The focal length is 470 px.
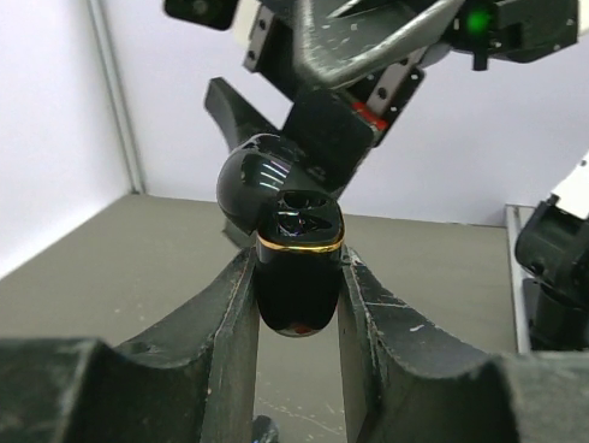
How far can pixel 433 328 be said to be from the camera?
8.8cm

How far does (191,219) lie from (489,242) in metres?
0.491

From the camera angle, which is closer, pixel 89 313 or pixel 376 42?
pixel 376 42

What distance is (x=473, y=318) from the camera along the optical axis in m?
0.549

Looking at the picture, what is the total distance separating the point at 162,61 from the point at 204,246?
365 millimetres

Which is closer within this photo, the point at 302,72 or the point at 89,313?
the point at 302,72

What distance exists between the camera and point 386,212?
84.3 cm

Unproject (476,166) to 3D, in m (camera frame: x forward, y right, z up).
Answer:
(0.758, 0.296, 0.089)

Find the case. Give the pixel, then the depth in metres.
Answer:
[297,271], 0.117 metres

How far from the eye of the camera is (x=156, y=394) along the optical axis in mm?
47

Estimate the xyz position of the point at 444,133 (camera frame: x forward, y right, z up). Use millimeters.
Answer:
(747, 240, 142)

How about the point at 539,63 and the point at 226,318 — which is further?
the point at 539,63

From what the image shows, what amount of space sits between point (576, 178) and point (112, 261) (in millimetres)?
625

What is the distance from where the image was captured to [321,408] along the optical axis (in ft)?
1.495

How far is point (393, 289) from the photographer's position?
61.1 cm

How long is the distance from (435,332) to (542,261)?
405 mm

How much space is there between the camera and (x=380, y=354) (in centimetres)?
7.3

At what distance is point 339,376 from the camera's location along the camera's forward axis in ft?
1.605
